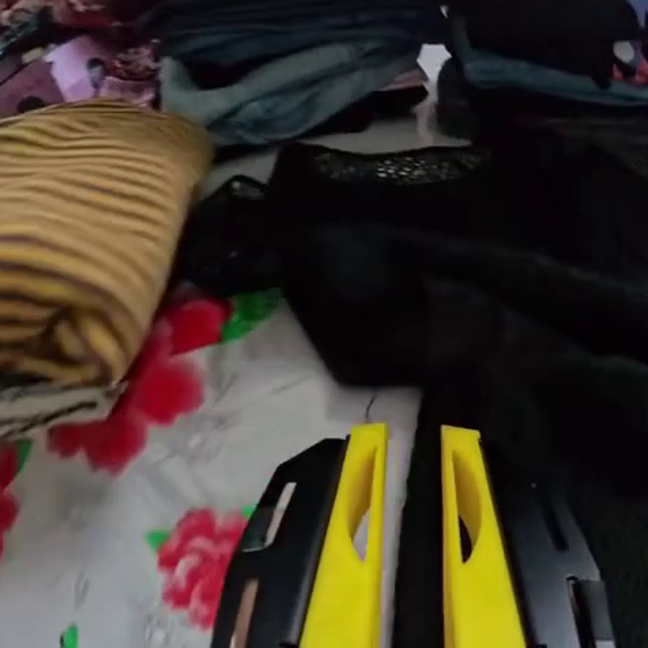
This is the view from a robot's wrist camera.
(1) Compute the depth of the surface at 198,174 in camera coordinates. Tell me briefly.
Solution: 15.5 inches from the camera.
(2) Please tell me whether the flowered bedspread at pixel 172,473 or the surface at 283,101 is farther from the camera. Tell me briefly.
Solution: The surface at 283,101 is further away.
